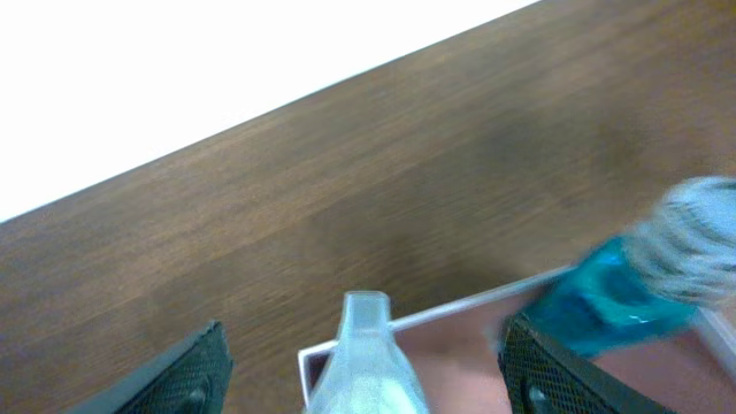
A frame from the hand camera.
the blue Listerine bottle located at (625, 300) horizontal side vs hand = right
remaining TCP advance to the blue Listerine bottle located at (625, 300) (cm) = 3.6
